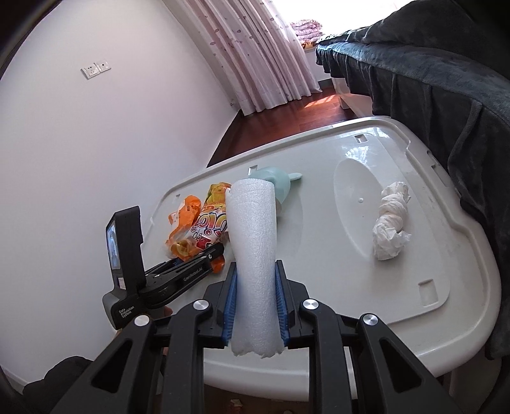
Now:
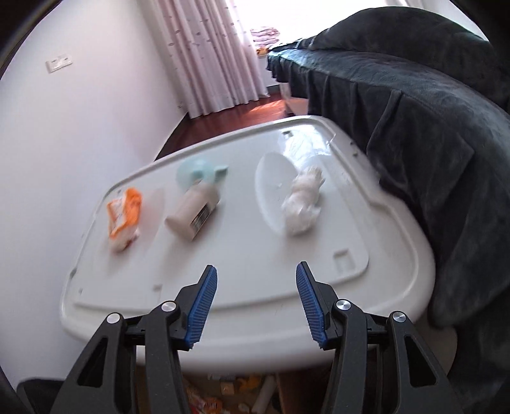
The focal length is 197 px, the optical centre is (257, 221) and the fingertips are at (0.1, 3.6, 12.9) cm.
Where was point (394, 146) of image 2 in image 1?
[475, 163]
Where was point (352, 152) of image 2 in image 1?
[430, 163]
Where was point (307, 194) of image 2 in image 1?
[398, 217]
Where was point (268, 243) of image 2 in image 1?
[354, 267]
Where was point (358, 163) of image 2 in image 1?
[438, 176]
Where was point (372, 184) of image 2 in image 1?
[454, 204]
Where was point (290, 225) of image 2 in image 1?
[382, 251]
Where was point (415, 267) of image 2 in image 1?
[487, 299]
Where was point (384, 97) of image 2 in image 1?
[463, 106]
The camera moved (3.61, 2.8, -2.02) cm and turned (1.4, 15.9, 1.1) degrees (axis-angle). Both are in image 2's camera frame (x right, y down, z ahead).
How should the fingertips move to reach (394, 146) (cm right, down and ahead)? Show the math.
Same point in image 1: (475, 163)
Lens distortion: too large to triangulate
Depth by eye ≈ 19.3 cm
Right of the camera ≈ 17.5 cm
Down from the camera ≈ -9.7 cm
From the fingertips = (right, down, depth) - fingertips = (17.5, -9.7, 19.3) - (0.1, 3.6, 12.9) = (17.4, -13.3, 6.4) cm
Would closing now pinch that exact spot? no
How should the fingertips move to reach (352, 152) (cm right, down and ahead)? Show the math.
Same point in image 1: (430, 163)
Lens distortion: too large to triangulate
Depth by eye ≈ 28.0 cm
Right of the camera ≈ 15.5 cm
Down from the camera ≈ -11.2 cm
From the fingertips = (right, down, depth) - fingertips = (15.5, -11.2, 28.0) - (0.1, 3.6, 12.9) = (15.4, -14.8, 15.1) cm
Would closing now pinch that exact spot? no
